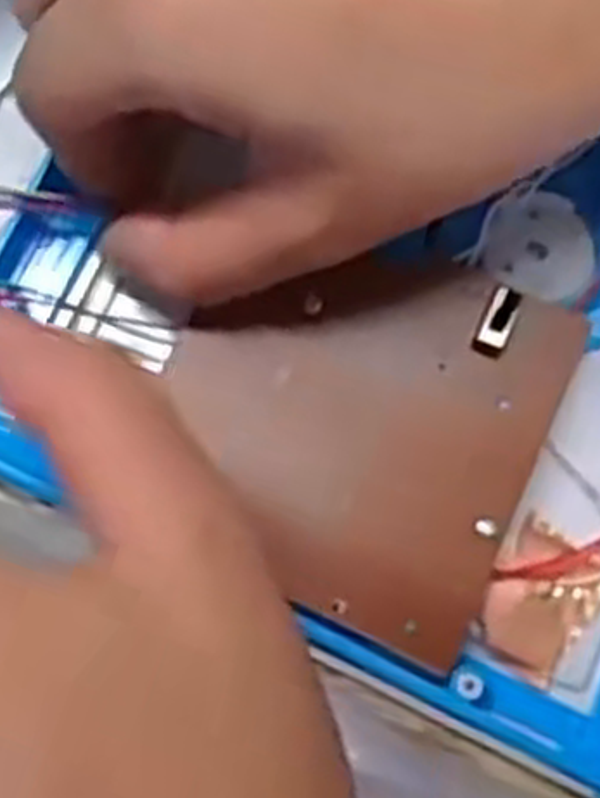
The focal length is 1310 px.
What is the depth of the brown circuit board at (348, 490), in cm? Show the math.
Edges: (476, 271), (337, 624)
True size ~ 7.4 cm
Size in pixels = sqrt((476 - 337)**2 + (624 - 271)**2) = 379 px
Depth = focal length * true size / size in pixels = 1310 * 7.4 / 379 = 25.6 cm
